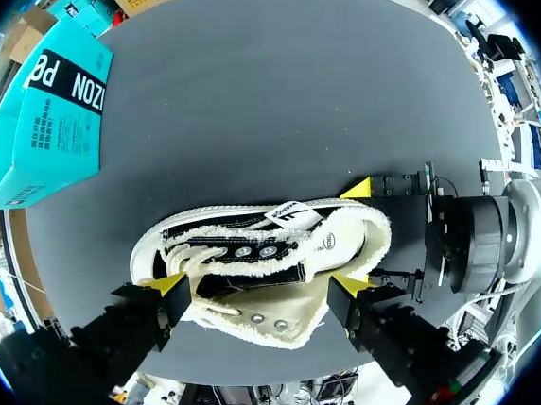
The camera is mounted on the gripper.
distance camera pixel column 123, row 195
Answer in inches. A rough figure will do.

8 inches

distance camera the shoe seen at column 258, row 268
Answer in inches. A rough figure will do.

5 inches

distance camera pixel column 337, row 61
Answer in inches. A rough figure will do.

8 inches

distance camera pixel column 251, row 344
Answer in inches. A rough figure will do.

8 inches

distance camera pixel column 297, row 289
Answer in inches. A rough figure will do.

6 inches

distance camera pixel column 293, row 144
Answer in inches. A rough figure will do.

8 inches

